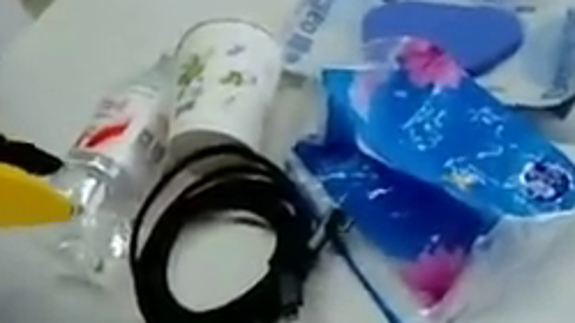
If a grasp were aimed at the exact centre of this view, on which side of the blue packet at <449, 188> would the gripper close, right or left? left
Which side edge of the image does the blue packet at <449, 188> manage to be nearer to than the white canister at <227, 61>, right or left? right
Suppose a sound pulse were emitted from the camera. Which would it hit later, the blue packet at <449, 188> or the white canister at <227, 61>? the white canister
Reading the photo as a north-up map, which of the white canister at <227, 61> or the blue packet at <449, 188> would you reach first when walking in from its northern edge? the white canister
